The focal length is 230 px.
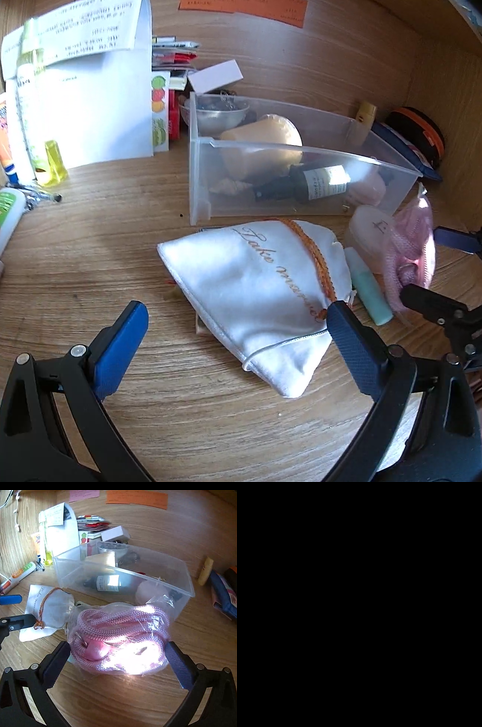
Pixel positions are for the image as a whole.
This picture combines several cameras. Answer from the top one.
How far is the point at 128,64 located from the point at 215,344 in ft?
0.911

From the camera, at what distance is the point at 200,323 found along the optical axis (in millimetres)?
131

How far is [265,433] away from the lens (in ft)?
0.301

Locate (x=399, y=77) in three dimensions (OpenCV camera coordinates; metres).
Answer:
(0.377, -0.384, 0.329)

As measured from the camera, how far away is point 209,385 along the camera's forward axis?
110mm

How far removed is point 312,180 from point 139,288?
0.163 m

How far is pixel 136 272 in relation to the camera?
0.499 ft

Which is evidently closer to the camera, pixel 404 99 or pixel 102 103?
pixel 102 103

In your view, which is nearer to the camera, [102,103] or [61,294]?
[61,294]

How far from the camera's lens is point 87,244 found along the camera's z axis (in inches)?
6.32

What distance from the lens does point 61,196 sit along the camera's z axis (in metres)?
0.189

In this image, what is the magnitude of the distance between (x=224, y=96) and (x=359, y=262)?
0.246 meters

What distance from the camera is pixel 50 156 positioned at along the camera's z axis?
18.4 cm

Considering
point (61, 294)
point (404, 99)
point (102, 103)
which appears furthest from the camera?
point (404, 99)

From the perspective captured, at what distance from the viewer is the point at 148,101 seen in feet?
0.697

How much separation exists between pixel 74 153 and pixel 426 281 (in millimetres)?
401

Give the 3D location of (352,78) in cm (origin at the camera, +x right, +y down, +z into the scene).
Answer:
(23.3, -33.6, 34.0)
